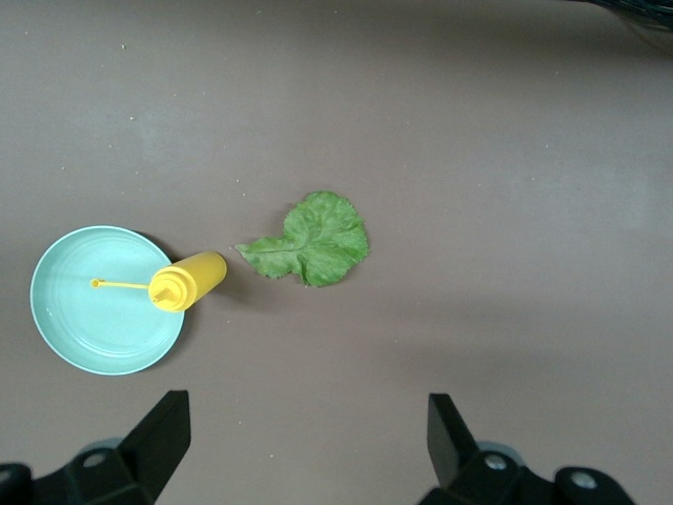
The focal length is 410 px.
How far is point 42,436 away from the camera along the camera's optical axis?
57.0cm

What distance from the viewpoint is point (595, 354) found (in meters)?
0.57

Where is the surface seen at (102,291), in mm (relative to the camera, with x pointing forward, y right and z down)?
(545, -318, 51)

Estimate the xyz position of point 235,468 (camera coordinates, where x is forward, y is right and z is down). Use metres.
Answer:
(0.583, -0.149, 0.309)

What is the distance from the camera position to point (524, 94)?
1.748ft

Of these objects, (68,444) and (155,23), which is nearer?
(155,23)

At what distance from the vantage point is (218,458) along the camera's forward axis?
1.905ft

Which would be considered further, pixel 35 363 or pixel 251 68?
pixel 35 363

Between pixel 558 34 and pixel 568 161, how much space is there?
16.5 centimetres

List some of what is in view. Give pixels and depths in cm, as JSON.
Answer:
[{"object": "ruffled green lettuce leaf", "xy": [310, 240], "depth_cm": 53.8}]

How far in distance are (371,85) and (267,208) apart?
211mm

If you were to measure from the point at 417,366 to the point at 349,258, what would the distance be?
18.3 centimetres

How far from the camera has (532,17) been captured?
52.3 cm

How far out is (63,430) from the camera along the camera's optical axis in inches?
22.43

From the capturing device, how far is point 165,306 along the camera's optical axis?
1.367 ft

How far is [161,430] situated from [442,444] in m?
0.09

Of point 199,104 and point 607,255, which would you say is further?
point 607,255

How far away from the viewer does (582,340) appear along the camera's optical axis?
57.2cm
